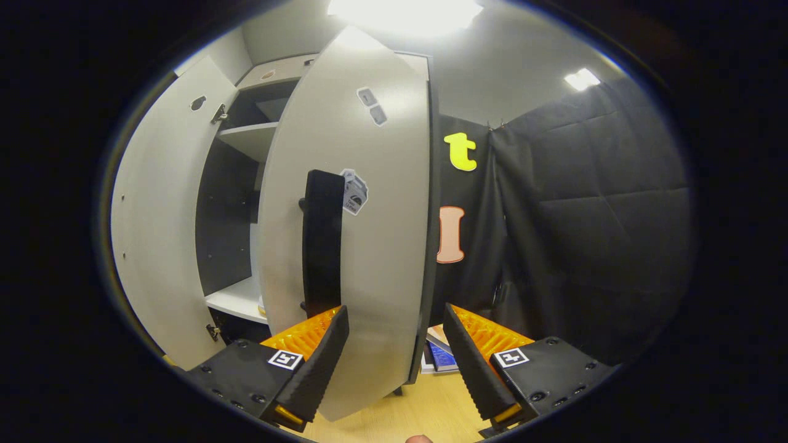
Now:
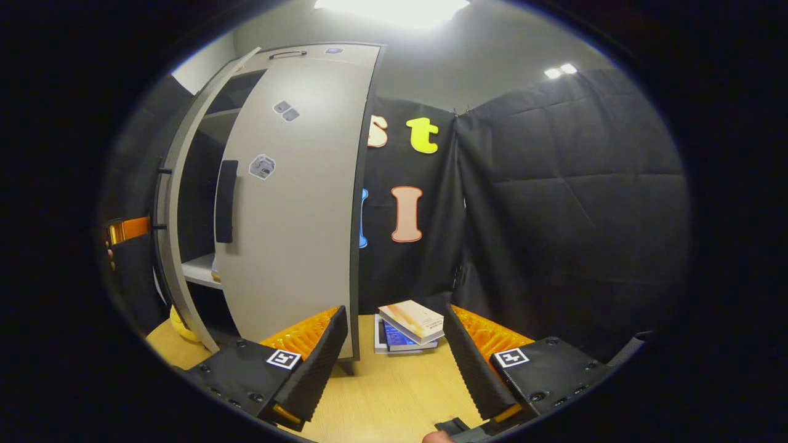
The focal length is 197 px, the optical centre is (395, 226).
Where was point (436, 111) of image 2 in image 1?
[471, 125]
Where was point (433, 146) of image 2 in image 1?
[472, 163]
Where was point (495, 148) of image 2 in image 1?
[536, 165]
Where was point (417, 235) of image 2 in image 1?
[459, 255]
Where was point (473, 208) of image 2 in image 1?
[514, 227]
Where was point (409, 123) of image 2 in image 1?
[446, 139]
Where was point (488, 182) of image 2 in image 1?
[530, 200]
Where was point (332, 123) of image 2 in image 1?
[403, 147]
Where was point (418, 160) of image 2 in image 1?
[458, 178]
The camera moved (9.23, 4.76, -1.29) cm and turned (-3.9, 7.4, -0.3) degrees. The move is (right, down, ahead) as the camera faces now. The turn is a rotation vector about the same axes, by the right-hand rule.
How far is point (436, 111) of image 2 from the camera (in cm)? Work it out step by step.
Match in image 1: (471, 125)
Lens distortion: too large to triangulate
Estimated depth ≈ 110.5 cm
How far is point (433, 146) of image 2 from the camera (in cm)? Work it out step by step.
Match in image 1: (472, 163)
Lens distortion: too large to triangulate
Estimated depth ≈ 110.3 cm
